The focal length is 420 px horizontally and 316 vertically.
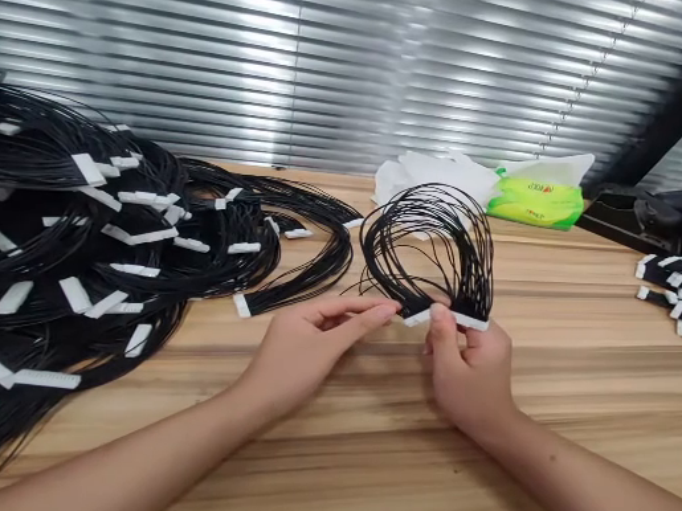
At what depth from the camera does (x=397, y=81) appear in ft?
1.685

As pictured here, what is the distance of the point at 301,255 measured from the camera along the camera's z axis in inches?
17.30

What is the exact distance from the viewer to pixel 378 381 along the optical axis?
0.337 m

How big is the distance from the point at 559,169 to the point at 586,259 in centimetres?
16.6

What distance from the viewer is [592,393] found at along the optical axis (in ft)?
1.144

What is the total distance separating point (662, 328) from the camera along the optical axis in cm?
41.8

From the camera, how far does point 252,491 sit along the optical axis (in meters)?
0.269

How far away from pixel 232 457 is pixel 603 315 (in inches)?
15.60

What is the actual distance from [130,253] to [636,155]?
0.713m

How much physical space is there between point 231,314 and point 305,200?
217 mm

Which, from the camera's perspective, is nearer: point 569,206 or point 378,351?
point 378,351

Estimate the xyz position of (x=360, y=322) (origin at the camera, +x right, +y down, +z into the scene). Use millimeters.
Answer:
(16, 60, 288)

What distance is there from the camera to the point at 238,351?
13.97 inches

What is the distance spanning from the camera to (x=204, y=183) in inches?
20.04

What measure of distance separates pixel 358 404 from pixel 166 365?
0.147m

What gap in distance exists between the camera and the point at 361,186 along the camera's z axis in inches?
21.40

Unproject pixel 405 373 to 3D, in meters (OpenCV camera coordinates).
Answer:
(0.055, 0.127, 0.344)

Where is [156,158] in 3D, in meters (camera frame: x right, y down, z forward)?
(-0.172, -0.126, 0.431)

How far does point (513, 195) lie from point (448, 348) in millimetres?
360
